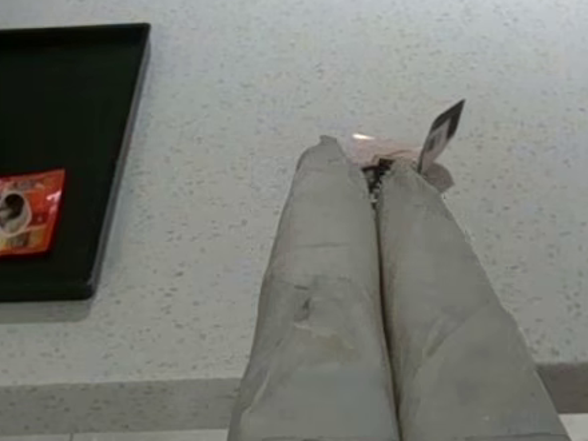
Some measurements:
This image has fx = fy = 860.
Comparing the sachet at (437,130) and the point at (305,7), the smaller distance from the camera belongs to the sachet at (437,130).
Looking through the camera, the point at (58,412) is about 376 mm away.
Relative to the camera, the point at (6,243) sits at a depth of 431 mm.
